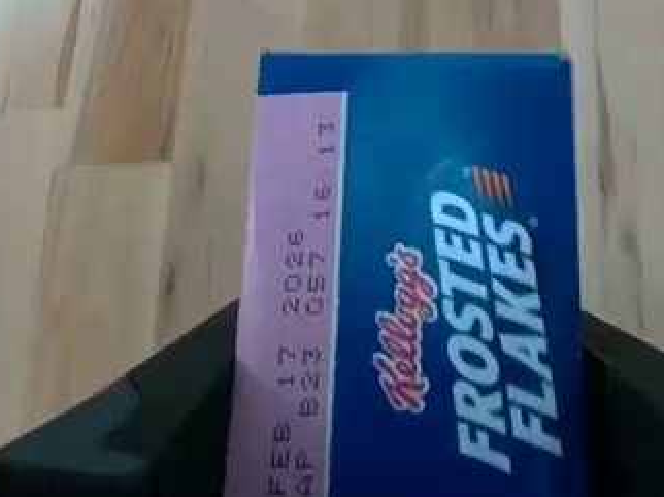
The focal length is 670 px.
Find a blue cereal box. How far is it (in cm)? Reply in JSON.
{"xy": [407, 454], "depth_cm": 7.6}
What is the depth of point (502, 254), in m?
0.081
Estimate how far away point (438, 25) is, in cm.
23.1
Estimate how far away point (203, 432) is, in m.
0.070
